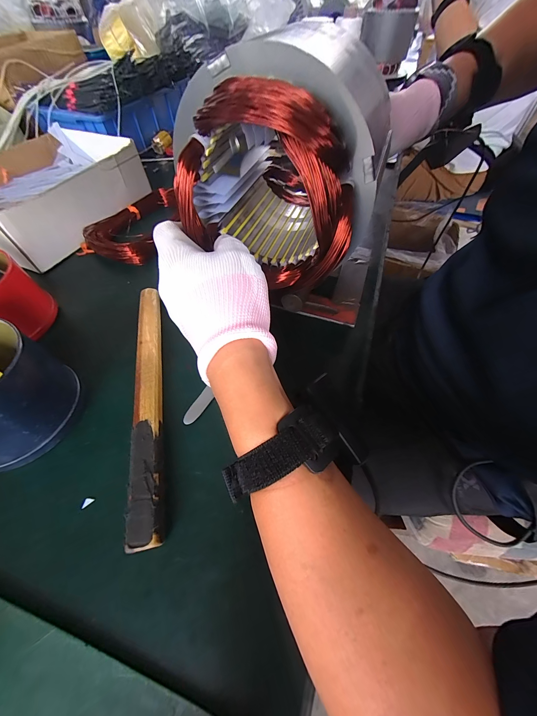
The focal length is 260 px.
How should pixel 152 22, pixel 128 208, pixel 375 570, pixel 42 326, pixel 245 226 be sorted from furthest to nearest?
pixel 152 22, pixel 128 208, pixel 42 326, pixel 245 226, pixel 375 570

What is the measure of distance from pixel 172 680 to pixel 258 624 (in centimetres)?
5.2

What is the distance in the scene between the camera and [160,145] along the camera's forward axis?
0.570m

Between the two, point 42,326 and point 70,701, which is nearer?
point 70,701

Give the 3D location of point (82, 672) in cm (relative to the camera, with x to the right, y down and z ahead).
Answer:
(-10.5, 17.7, 14.7)

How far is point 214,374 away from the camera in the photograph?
16.6 cm

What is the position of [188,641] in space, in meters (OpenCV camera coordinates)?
(-0.048, 0.169, 0.155)

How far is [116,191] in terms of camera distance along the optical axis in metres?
0.397

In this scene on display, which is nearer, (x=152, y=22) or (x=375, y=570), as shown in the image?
(x=375, y=570)

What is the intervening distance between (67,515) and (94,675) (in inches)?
3.71

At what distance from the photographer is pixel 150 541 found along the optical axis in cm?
17.1

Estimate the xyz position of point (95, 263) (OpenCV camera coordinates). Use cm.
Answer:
(-25.2, -13.7, 37.9)

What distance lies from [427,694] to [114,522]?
0.199 metres

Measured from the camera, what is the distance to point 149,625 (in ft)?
0.523

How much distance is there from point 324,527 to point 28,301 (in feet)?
1.139

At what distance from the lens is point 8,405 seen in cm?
18.0

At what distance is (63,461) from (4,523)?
50 mm

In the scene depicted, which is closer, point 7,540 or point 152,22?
point 7,540

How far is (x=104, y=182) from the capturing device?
377 millimetres

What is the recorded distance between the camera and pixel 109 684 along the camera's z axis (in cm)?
14.5

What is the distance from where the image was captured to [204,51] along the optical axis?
63.0 centimetres

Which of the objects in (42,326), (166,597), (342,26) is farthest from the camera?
(342,26)

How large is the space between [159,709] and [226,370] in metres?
0.184
